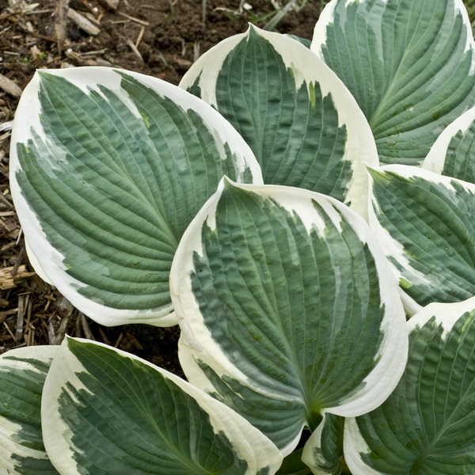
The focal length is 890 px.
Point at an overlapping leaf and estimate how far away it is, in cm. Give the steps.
Location: (286, 308)
Edges: (218, 191), (348, 412)
Size in pixels = sqrt((348 - 218)^2 + (412 - 191)^2) = 256 px
True size ≈ 17.5 cm
Depth = focal length * true size / size in pixels = 890 * 17.5 / 256 = 60.8 cm
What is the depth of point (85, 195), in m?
0.650
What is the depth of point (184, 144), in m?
0.669
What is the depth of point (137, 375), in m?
0.607
